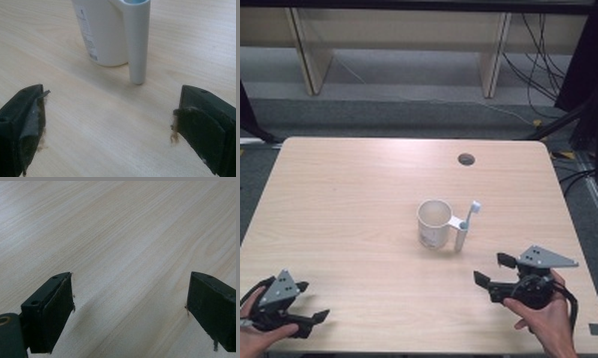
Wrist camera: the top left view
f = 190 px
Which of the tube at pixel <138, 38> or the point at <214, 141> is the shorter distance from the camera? the point at <214, 141>
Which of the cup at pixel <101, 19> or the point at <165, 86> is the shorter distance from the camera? the cup at pixel <101, 19>
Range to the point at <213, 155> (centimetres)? 8 centimetres
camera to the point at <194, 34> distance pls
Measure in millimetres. 272 millimetres
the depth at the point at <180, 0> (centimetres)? 33 centimetres
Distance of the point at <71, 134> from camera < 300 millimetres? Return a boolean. true
